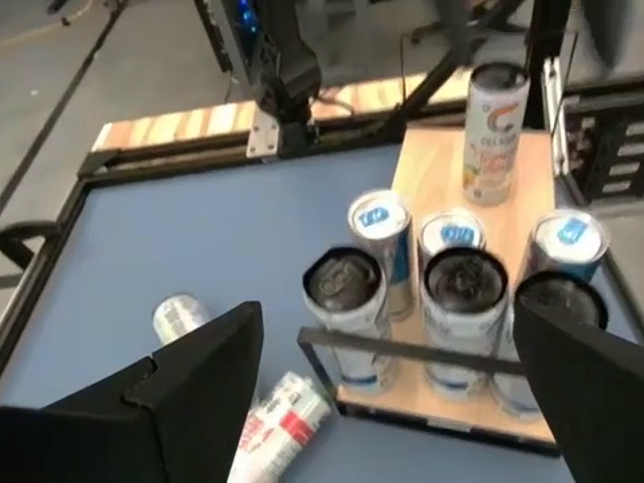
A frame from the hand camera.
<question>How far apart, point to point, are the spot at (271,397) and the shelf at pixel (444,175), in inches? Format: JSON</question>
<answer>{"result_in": 13.8}</answer>
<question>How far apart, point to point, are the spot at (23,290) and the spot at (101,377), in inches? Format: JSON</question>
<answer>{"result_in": 7.9}</answer>
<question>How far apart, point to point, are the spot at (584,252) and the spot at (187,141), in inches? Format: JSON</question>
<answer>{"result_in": 26.3}</answer>
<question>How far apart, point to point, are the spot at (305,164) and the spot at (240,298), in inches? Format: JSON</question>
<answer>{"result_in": 10.2}</answer>
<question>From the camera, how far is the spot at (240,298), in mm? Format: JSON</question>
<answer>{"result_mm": 557}</answer>
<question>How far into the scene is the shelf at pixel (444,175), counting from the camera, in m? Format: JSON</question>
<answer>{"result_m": 0.565}</answer>
